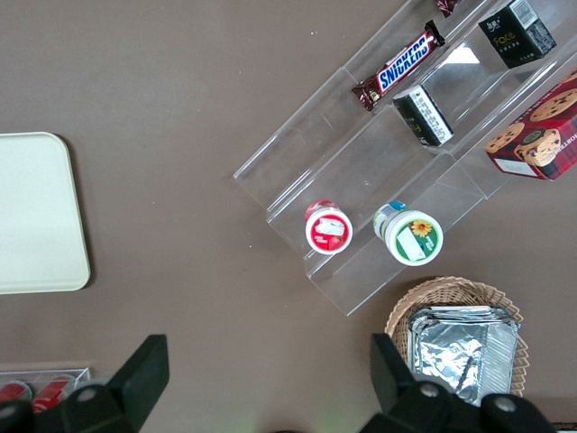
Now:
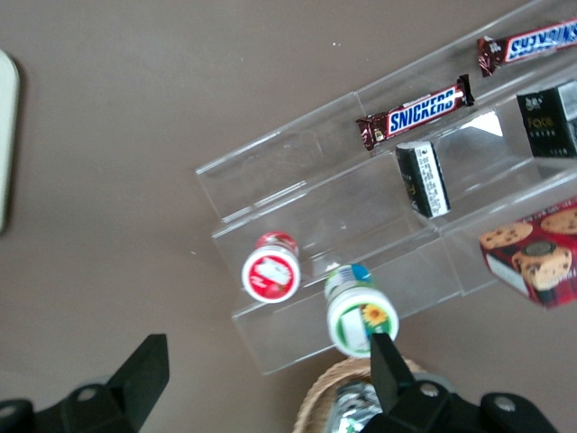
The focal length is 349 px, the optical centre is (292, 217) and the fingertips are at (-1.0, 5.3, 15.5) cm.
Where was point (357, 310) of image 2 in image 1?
[407, 228]
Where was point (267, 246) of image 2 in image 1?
[318, 210]
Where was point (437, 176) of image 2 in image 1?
[434, 110]
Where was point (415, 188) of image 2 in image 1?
[419, 126]
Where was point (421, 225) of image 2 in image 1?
[433, 155]
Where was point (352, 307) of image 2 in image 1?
[403, 227]
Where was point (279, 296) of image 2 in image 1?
[341, 245]
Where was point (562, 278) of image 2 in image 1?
[557, 151]
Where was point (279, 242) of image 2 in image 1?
[324, 206]
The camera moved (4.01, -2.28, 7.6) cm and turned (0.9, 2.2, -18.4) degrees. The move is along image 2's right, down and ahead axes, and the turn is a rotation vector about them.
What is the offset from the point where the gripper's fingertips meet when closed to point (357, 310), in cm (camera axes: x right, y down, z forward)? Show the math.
Same point in image 1: (407, 228)
Lens distortion: small
With the camera's turn undone = (407, 228) rotated by (-0.9, -2.2, 18.4) degrees = (383, 267)
Disparity in y = 267 - 310 = -43 px
Pixels from centre = 267 - 217 = 50 px
Depth = (focal length * move down - pixels from centre * move ahead) / disparity = (349 * (-2.28) - 50 * 7.6) / (-43) = (-795.72 - 380) / (-43) = -1175.72 / (-43) = 27.3 cm
Right of the camera = (x - centre x) * depth / focal length = (357 - 292) * 27.3 / 349 = 5.1 cm
Down from the camera = (y - centre y) * depth / focal length = (310 - 217) * 27.3 / 349 = 7.3 cm
From the fingertips = (right, down, depth) - fingertips = (5.1, 7.3, 27.3) - (-1.0, 5.3, 15.5) = (6.1, 2.0, 11.8) cm
Between the fingers? no
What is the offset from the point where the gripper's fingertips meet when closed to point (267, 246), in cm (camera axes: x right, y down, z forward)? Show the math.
Same point in image 1: (318, 210)
Lens distortion: small
With the camera's turn undone = (318, 210) rotated by (-0.9, -2.2, 18.4) degrees = (305, 222)
Disparity in x = 305 - 267 = 38 px
Pixels from centre = 305 - 292 = 13 px
Depth = (focal length * move right - pixels from centre * move ahead) / disparity = (349 * 4.01 - 13 * 7.6) / 38 = (1399.49 - 98.8) / 38 = 1300.69 / 38 = 34.2 cm
Right of the camera = (x - centre x) * depth / focal length = (267 - 292) * 34.2 / 349 = -2.4 cm
Down from the camera = (y - centre y) * depth / focal length = (246 - 217) * 34.2 / 349 = 2.8 cm
From the fingertips = (right, down, depth) - fingertips = (-2.4, 2.8, 34.2) - (-1.0, 5.3, 15.5) = (-1.4, -2.5, 18.7) cm
Between the fingers? no
